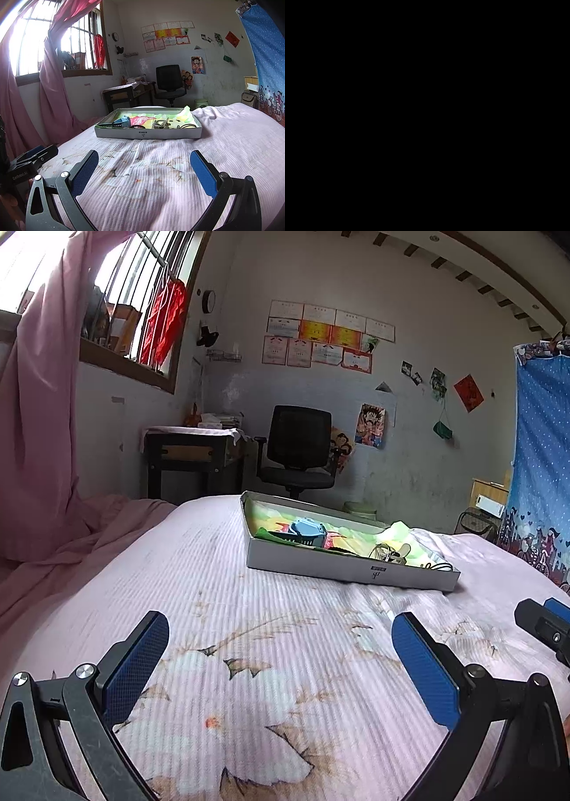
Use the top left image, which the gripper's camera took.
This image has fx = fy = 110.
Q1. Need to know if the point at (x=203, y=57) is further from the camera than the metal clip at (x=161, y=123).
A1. yes

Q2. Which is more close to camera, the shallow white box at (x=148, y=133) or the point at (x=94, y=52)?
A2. The shallow white box at (x=148, y=133) sits closer.

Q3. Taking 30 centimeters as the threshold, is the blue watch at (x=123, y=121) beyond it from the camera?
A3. yes

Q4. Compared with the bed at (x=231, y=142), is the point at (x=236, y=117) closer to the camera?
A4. no

